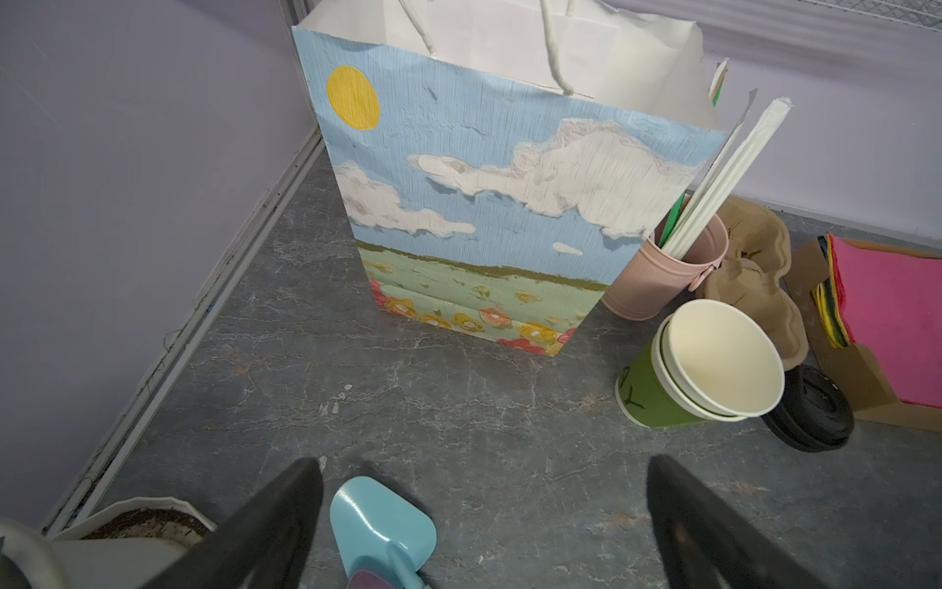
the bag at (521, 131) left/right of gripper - Right.
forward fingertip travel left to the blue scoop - 4.0 in.
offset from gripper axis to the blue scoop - 3.0 in left; 8.1 in down.
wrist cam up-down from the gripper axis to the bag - 3.1 in up.
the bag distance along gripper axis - 4.8 in.
